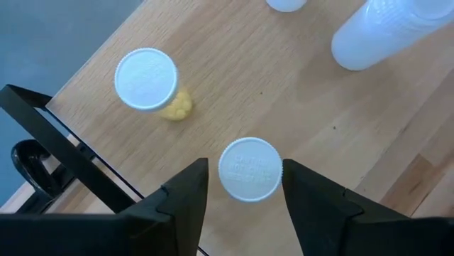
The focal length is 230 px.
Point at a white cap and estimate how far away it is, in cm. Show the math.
Pixel: (250, 162)
Edge pixels: (250, 137), (250, 202)
Span in pixels = 202 − 137 = 65 px
Actual span ≈ 2.6 cm
Distance from the camera = focal length × actual span ÷ span in pixels = 230 × 2.6 ÷ 65 = 9.2 cm
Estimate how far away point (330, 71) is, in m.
0.158
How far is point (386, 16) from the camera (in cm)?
10.9
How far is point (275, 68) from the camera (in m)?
0.158
